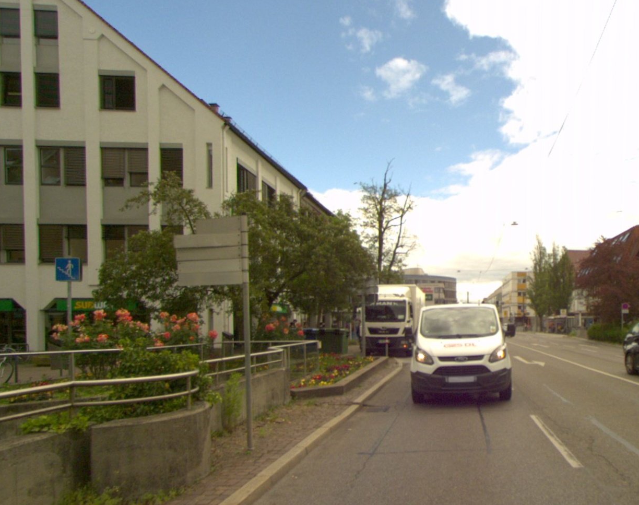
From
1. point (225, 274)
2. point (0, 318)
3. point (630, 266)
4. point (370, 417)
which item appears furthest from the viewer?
point (630, 266)

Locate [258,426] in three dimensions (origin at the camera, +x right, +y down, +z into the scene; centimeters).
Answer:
(-88, 273, 767)

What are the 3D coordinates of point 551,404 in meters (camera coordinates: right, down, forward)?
(4.48, 2.93, 8.22)

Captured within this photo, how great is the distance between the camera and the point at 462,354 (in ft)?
26.7

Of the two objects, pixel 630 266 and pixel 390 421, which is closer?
pixel 390 421

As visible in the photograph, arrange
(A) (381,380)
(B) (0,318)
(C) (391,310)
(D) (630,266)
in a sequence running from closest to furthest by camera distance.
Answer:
(A) (381,380) → (C) (391,310) → (B) (0,318) → (D) (630,266)

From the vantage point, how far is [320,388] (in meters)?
10.7

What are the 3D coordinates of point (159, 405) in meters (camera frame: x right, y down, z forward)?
(-1.50, 1.55, 5.18)

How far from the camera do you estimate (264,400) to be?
8.02m

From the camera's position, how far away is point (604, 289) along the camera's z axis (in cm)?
3003

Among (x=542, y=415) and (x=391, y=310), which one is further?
(x=391, y=310)

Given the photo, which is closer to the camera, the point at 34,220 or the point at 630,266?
the point at 34,220

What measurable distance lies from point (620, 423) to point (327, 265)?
9.87 metres

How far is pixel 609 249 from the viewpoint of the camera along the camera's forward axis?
3337 centimetres

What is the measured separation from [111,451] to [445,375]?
6.04 meters

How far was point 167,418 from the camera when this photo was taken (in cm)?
515

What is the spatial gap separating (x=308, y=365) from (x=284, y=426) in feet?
24.4

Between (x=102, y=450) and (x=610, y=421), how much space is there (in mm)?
6688

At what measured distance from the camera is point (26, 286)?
79.7 ft

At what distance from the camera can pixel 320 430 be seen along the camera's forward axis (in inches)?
291

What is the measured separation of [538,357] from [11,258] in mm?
24443

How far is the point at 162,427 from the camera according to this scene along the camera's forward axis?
16.6 feet

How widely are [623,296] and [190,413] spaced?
1200 inches
